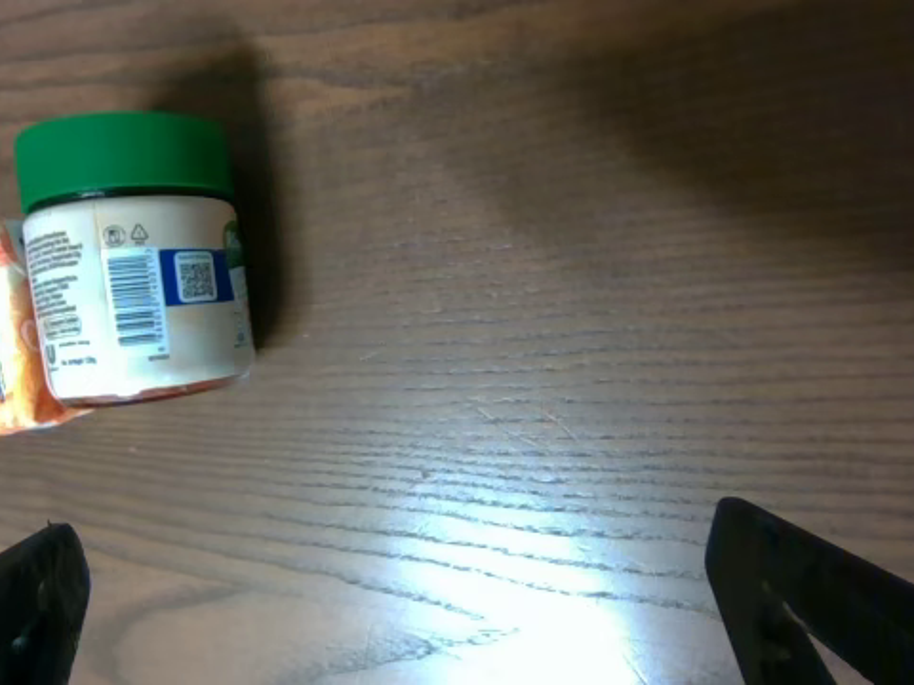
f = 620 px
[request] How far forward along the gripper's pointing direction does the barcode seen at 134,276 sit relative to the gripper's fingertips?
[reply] 98 mm.
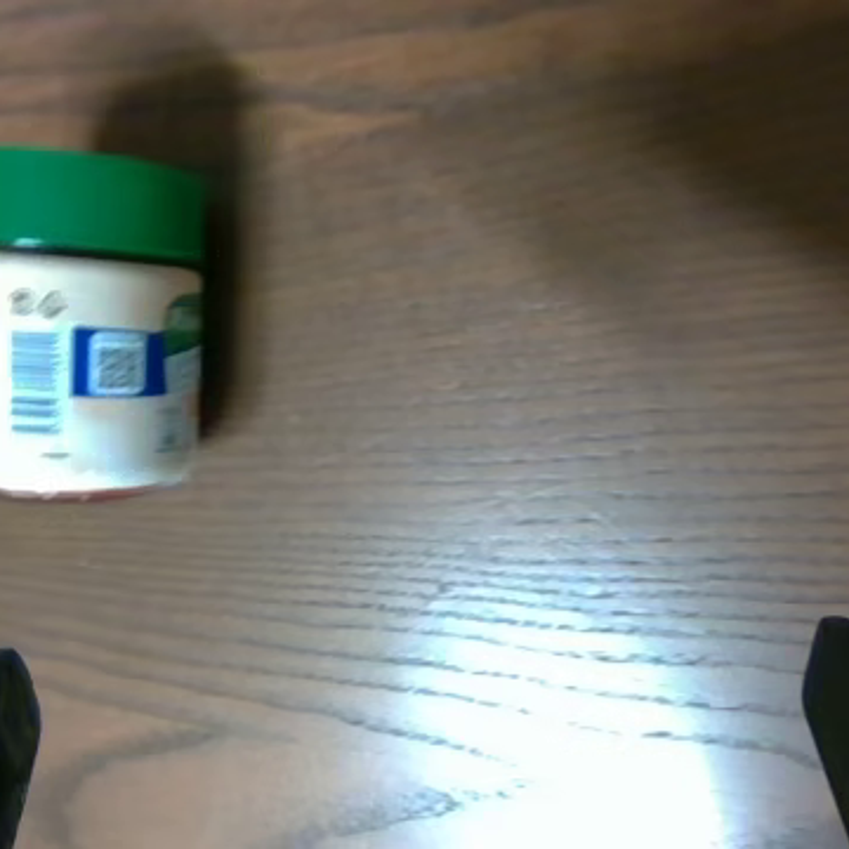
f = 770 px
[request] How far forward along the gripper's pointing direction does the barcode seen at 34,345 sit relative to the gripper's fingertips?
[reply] 96 mm.
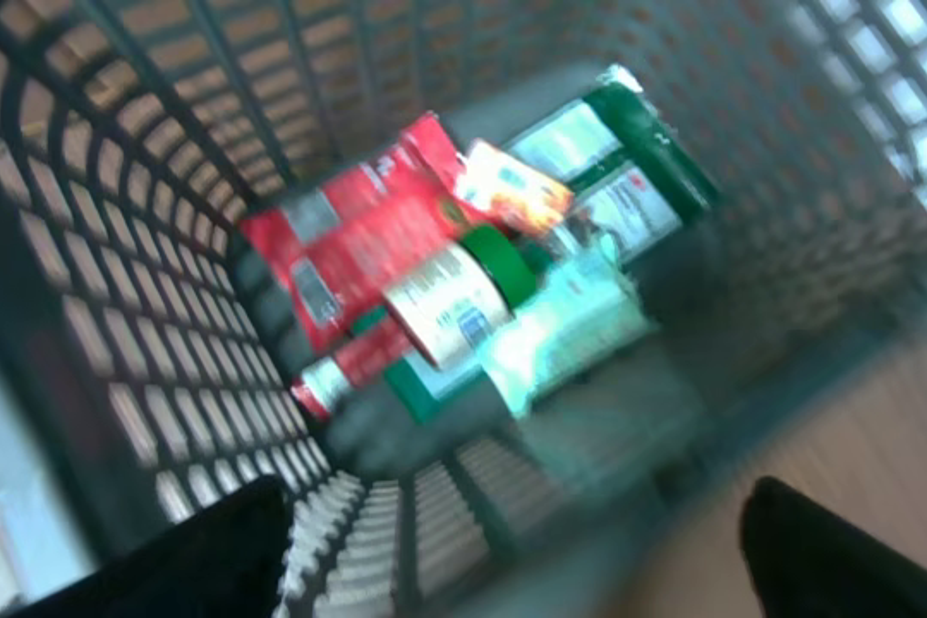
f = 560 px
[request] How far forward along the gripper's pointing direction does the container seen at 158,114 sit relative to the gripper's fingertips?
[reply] 229 mm.
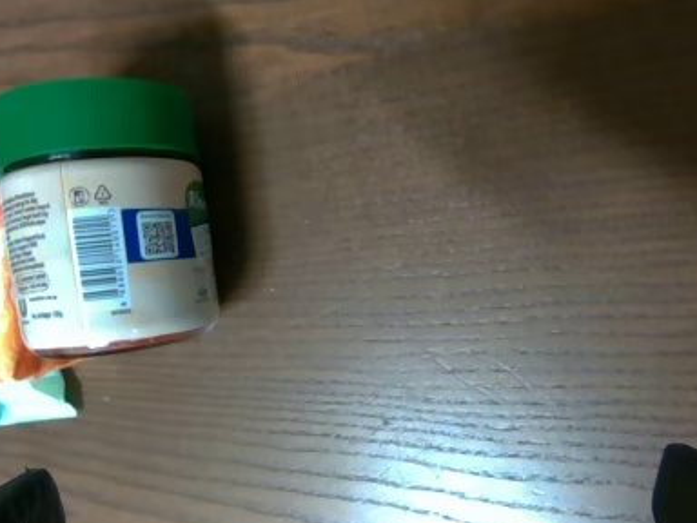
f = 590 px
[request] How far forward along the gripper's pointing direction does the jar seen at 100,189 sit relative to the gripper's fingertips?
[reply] 104 mm.
